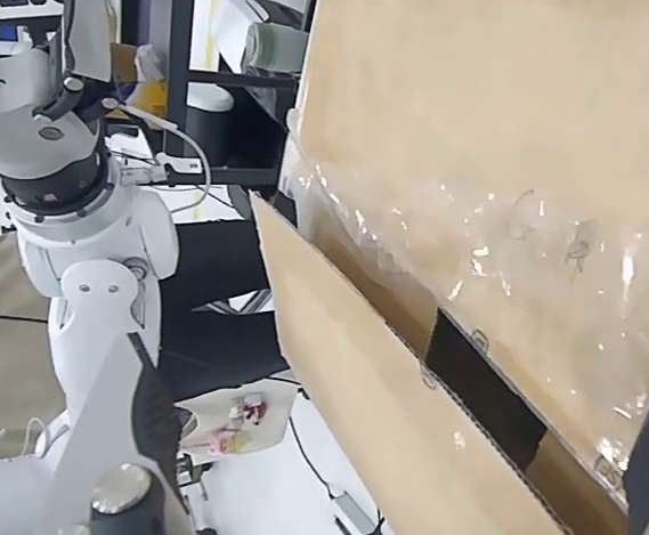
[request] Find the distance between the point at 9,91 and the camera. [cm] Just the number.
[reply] 31.7
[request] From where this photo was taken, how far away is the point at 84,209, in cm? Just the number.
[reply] 39.7
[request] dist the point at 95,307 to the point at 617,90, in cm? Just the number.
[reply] 42.6
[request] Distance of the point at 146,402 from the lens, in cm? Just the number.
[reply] 10.5
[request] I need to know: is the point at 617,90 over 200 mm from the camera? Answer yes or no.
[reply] No.
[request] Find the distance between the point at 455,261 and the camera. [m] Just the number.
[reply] 0.192
